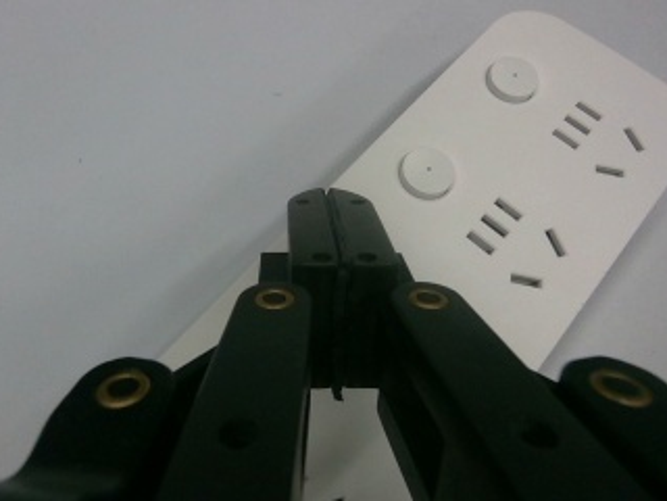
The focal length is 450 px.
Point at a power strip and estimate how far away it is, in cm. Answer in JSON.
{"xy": [540, 178], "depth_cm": 12.5}
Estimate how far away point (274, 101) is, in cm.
16.9
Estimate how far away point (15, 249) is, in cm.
14.8
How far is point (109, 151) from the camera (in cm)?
16.1
